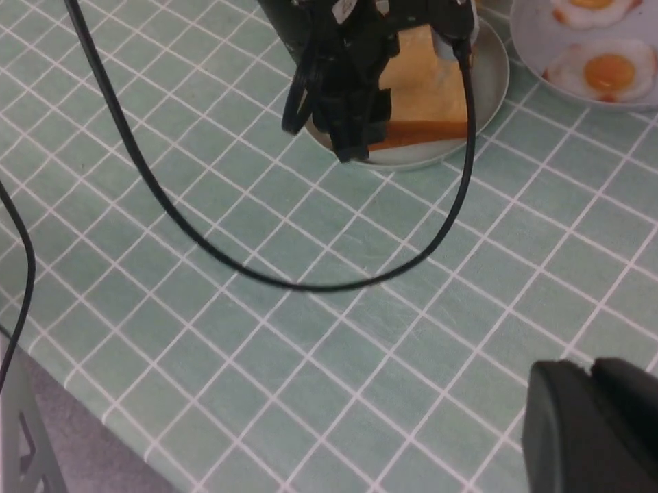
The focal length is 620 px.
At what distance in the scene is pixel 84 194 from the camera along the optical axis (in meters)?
0.588

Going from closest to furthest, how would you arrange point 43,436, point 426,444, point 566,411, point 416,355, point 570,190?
1. point 566,411
2. point 426,444
3. point 416,355
4. point 570,190
5. point 43,436

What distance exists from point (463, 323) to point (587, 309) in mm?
87

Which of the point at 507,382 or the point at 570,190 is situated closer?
the point at 507,382

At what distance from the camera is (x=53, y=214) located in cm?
58.4

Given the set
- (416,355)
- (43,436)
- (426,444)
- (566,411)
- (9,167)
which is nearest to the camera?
(566,411)

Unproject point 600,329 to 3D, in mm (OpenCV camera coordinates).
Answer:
(191, 59, 436)

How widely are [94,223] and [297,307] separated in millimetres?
217

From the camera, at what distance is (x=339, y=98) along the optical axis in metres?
0.410

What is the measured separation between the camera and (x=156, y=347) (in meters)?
0.499

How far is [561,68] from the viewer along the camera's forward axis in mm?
535

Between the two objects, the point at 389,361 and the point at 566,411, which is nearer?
the point at 566,411

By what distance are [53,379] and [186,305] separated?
0.128 metres

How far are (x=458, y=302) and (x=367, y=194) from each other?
123mm

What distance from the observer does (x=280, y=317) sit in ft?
1.605

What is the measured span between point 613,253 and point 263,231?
0.275m

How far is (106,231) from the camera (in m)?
0.563

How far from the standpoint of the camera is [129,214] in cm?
56.6

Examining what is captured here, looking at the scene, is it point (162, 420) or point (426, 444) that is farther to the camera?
point (162, 420)

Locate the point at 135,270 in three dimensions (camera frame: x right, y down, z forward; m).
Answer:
(-0.167, 0.020, 0.537)

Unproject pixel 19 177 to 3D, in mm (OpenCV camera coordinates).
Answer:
(-303, -67, 614)

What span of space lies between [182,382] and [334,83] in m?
0.253

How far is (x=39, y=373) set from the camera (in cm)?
54.3
